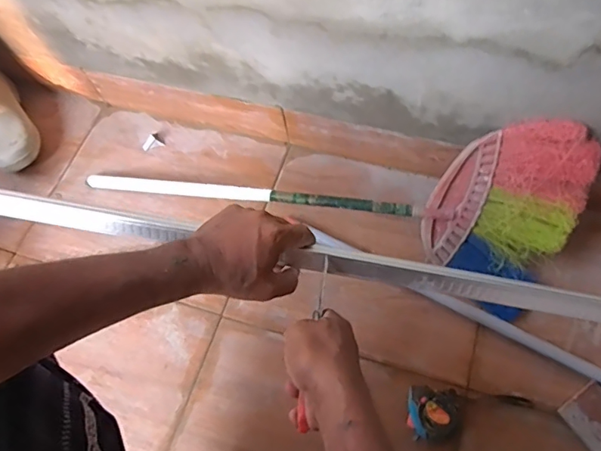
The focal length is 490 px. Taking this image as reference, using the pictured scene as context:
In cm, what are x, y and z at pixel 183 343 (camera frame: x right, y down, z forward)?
(-18.4, 18.6, 78.5)

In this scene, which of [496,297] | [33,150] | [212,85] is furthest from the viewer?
[33,150]

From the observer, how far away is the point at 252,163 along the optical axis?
917mm

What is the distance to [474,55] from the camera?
605mm

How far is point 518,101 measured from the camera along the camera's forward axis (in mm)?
642

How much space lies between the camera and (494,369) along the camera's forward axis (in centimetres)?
70.8

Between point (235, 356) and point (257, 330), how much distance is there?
0.168 ft

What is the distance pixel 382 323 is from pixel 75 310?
1.567 feet

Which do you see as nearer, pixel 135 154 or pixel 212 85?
pixel 212 85

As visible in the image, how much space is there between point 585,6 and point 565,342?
48.1cm

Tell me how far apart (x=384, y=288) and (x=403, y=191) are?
184 mm

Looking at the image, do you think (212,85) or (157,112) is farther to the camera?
(157,112)

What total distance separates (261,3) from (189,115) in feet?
1.186

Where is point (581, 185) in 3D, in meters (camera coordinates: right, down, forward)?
(0.396, -0.056, 0.662)

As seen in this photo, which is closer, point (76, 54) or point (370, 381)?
point (370, 381)

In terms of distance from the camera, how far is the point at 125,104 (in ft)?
3.249

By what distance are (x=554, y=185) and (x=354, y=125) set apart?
32.5 cm

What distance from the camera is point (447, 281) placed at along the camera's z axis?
524mm

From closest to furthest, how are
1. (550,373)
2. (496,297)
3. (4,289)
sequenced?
1. (4,289)
2. (496,297)
3. (550,373)

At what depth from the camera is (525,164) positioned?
0.682 metres

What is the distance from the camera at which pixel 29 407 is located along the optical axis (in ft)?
1.370

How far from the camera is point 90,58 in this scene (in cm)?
90.0

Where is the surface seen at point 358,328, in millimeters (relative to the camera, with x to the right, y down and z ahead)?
(93, 162, 769)
